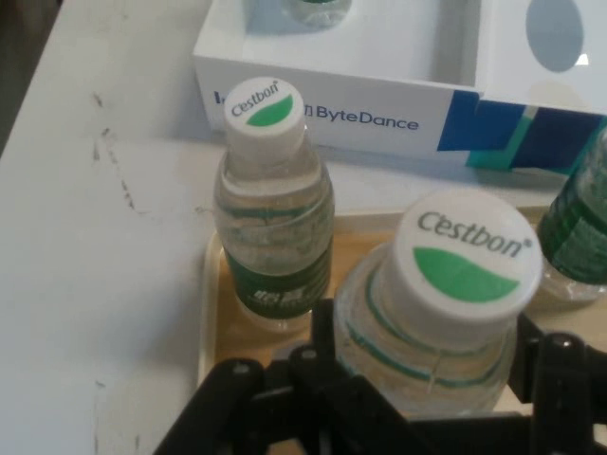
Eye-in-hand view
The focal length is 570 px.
How far does the point at <34, 286> lie from the point of view of this shot (centimeters)? No need to be exact.
39 cm.

Compute the depth of the point at <375, 169> in camera coordinates. Answer in centimeters. No need to be exact.
44 cm.

Depth reading at the point at <373, 42> (centimeters)? No need to be exact.
50 cm.

Say whether the point at <592, 74> is located less than 18 cm from the camera that shot this.
No.

distance from camera to the point at <570, 282> (centimeters)? No need to be exact.
35 cm.

how far away is the point at <512, 20> from the point at <373, 42>
Answer in centimeters. No need to be exact.
13 cm.

